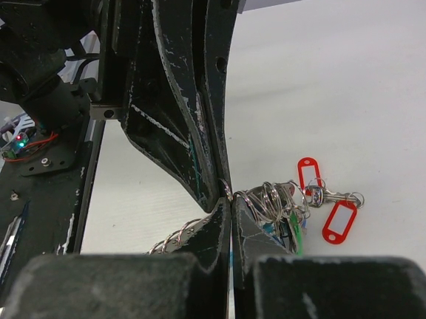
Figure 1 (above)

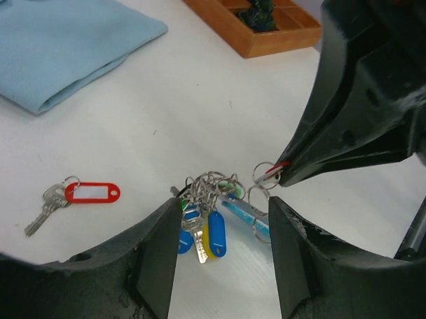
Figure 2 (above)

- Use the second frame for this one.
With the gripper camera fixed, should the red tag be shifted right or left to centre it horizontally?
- Right.
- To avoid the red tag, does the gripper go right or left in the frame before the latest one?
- Left.
